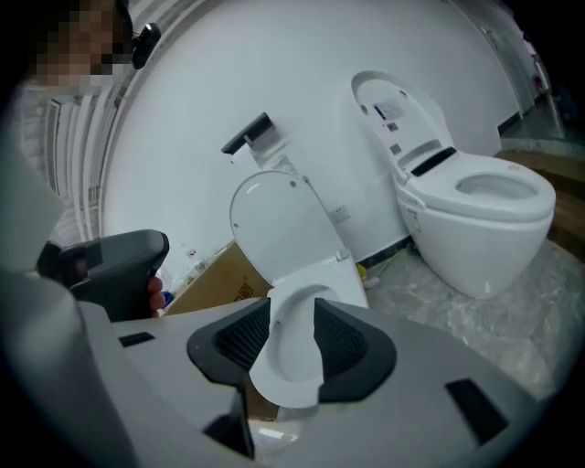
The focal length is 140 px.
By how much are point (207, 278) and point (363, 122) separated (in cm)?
93.2

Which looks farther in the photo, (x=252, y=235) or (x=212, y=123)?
(x=212, y=123)

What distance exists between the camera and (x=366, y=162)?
61.2 centimetres

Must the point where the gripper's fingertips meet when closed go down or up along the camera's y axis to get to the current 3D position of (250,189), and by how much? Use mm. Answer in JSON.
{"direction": "up", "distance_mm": 196}

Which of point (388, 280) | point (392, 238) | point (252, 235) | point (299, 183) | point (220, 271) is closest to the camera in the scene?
point (299, 183)

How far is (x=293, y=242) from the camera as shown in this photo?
482mm

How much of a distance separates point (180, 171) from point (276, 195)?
824 millimetres

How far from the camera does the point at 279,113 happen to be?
1.896ft

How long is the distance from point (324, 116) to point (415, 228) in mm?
673

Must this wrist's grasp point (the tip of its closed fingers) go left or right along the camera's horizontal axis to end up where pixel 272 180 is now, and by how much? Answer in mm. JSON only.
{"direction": "left", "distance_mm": 55}

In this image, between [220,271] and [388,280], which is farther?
[388,280]

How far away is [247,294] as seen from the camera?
0.641 m

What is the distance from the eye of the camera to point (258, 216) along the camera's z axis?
48.2cm

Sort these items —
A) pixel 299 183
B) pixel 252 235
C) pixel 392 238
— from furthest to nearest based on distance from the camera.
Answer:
pixel 392 238
pixel 252 235
pixel 299 183

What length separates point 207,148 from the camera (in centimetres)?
68.0

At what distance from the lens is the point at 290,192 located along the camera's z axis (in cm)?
43.1

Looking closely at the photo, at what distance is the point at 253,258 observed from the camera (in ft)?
1.782

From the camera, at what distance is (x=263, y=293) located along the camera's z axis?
73.7 centimetres

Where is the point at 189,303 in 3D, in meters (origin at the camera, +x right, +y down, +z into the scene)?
(-0.359, 0.254, 0.388)

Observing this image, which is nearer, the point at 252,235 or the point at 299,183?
the point at 299,183

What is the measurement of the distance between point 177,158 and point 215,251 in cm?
71.8

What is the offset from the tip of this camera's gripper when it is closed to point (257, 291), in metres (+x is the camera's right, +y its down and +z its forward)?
(-0.183, 0.278, 0.604)

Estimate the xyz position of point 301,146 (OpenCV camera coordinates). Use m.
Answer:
(0.046, -0.421, 0.631)

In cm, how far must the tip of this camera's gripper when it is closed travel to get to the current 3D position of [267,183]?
40.1

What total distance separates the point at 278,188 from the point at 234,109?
61.3 centimetres

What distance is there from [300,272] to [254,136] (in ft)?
2.256

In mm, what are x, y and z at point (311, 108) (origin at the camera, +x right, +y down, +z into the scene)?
(95, -604, 549)
